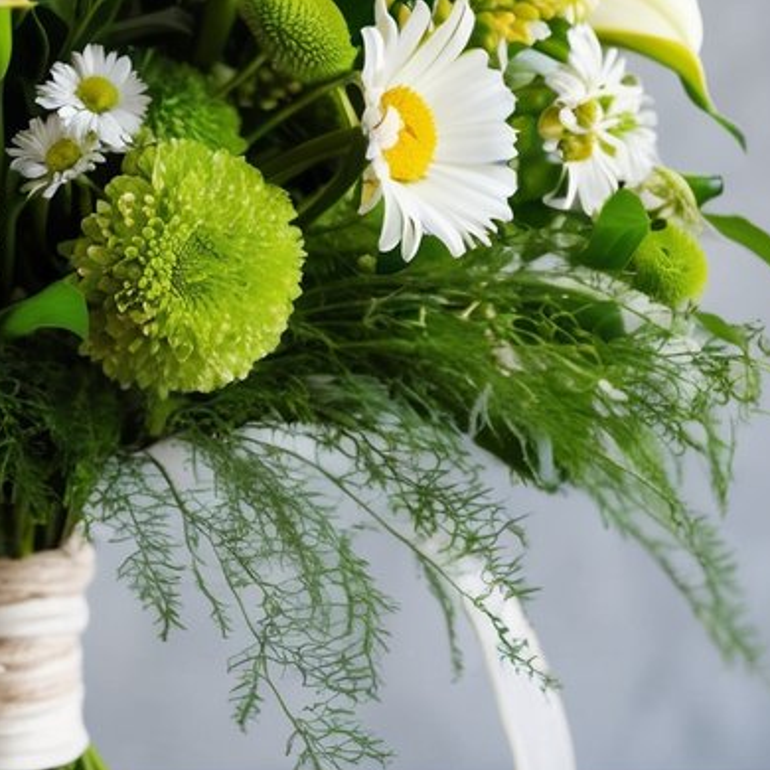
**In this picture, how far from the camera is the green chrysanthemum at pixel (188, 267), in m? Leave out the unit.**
0.616

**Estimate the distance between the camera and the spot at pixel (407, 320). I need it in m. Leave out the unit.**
0.662

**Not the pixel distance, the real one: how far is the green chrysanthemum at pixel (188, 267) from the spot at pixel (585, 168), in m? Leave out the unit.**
0.110

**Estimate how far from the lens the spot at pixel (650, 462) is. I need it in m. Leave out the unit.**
0.672

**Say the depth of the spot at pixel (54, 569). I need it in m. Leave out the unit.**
0.710

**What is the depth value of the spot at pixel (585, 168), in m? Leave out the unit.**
0.673

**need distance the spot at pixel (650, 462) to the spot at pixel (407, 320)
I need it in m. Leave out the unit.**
0.065

